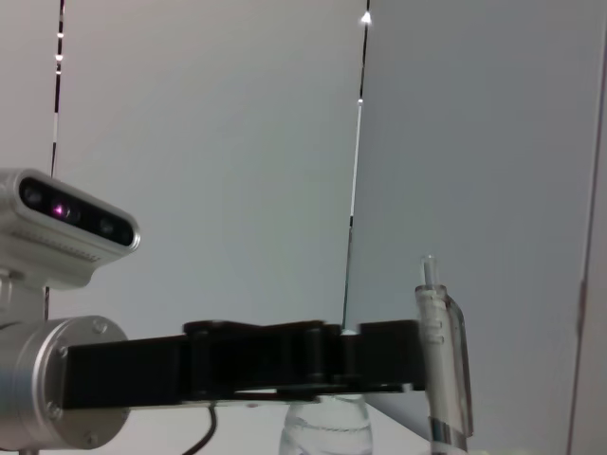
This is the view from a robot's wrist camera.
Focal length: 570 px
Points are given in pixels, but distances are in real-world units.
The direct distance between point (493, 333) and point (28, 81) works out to 56.6cm.
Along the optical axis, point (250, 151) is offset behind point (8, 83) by 13.5cm.
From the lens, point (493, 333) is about 58.2cm away.
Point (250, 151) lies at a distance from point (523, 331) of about 40.8cm.
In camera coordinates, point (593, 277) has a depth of 48.2cm.
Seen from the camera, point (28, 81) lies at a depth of 64.1cm.
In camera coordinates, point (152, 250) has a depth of 72.6cm.
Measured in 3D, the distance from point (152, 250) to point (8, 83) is 24.5cm.
